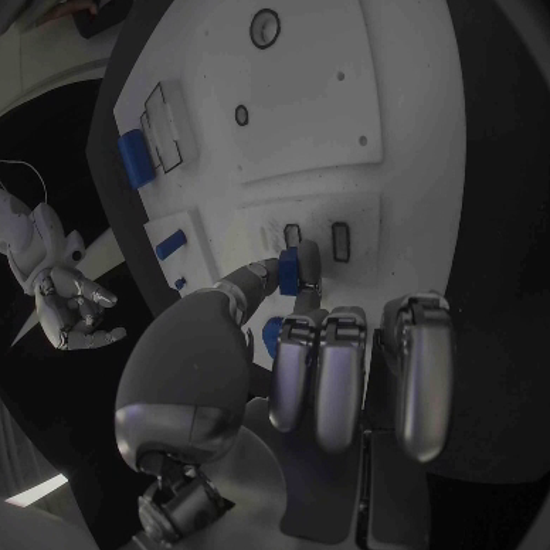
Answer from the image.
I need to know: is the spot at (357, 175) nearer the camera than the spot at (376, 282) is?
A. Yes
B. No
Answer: A
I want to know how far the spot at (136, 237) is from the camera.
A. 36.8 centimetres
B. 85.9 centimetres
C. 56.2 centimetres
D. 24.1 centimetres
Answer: A
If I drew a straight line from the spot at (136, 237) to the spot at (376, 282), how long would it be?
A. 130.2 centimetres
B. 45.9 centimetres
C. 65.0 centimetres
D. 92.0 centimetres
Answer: B
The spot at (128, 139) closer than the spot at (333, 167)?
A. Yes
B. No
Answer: B
